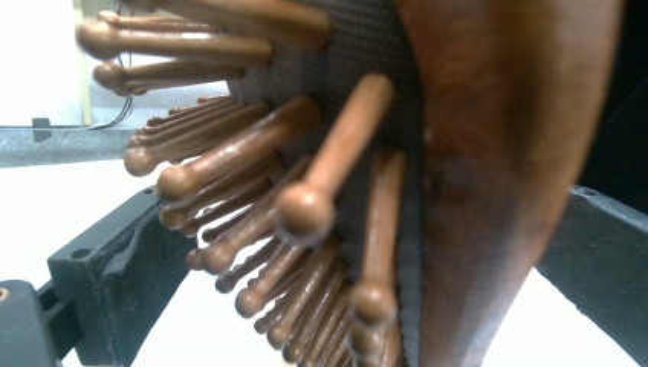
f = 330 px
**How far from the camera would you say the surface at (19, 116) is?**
Depth: 1232 mm.

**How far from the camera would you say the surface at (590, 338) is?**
Depth: 297 mm.

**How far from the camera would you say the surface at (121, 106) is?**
Depth: 1376 mm.

